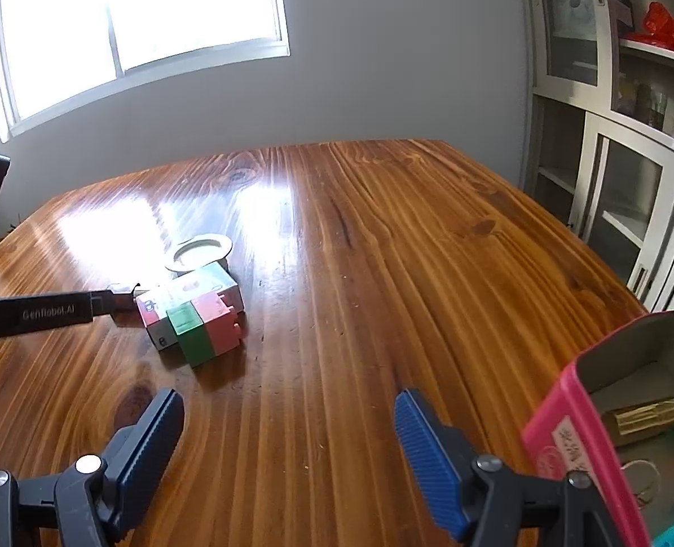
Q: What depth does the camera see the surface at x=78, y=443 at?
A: 15 centimeters
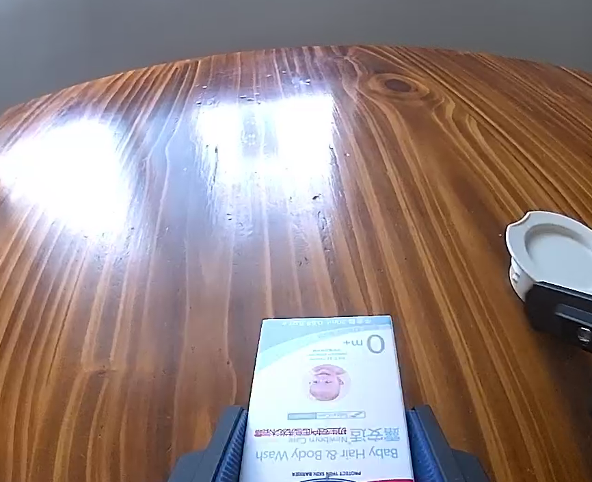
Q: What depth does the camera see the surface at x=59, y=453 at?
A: 13 centimeters
